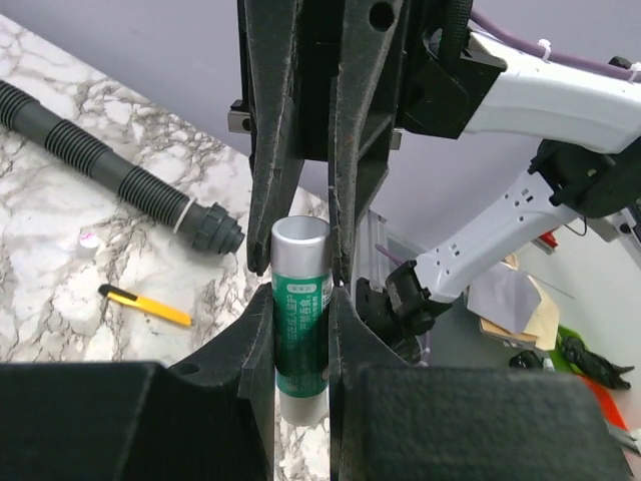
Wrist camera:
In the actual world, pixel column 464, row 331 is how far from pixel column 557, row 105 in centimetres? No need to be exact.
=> 57
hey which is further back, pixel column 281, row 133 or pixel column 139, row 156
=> pixel column 139, row 156
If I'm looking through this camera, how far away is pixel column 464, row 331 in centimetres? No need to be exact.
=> 79
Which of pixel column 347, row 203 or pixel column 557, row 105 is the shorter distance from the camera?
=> pixel column 347, row 203
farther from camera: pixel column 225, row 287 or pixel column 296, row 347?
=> pixel column 225, row 287
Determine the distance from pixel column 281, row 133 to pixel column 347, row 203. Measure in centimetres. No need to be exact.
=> 3
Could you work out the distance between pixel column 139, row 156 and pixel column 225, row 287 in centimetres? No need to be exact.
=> 24
